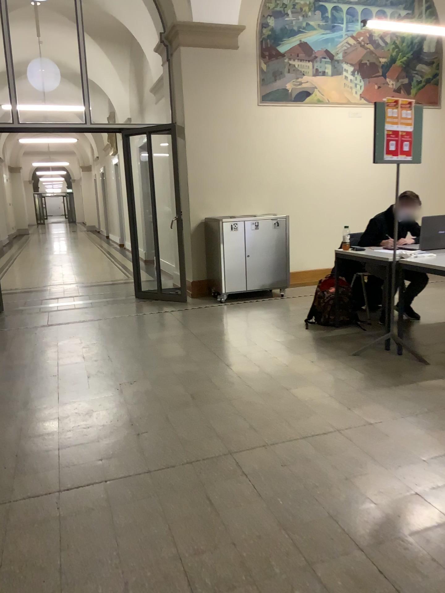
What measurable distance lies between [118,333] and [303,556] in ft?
10.5

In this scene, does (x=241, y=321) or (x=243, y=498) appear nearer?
(x=243, y=498)

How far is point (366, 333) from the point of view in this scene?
429 cm

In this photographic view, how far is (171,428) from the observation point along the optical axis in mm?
2680

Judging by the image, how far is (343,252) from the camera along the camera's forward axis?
4.61 metres

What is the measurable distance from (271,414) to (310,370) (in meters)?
0.77

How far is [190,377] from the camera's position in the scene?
343 centimetres

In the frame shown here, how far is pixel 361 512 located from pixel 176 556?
726 millimetres

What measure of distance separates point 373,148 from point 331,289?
151cm

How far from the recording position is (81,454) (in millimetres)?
2451

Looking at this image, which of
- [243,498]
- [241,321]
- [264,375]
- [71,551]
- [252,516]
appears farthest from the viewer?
[241,321]

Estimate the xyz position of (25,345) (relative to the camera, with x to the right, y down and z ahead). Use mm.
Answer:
(-1744, 491, 4375)

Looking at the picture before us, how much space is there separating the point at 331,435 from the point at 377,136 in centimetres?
212

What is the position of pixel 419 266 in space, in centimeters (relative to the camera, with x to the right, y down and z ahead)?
(145, -17, 361)

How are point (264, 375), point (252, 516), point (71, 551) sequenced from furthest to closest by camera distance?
point (264, 375) → point (252, 516) → point (71, 551)

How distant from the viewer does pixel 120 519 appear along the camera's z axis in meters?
1.93

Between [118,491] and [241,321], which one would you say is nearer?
[118,491]

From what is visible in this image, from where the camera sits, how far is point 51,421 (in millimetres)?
2836

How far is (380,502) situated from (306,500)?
291 mm

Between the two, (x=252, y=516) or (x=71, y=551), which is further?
(x=252, y=516)

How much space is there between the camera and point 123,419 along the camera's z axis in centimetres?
282

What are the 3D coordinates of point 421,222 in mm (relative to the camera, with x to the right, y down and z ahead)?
(1870, -631, 4590)

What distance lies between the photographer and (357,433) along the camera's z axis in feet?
8.30
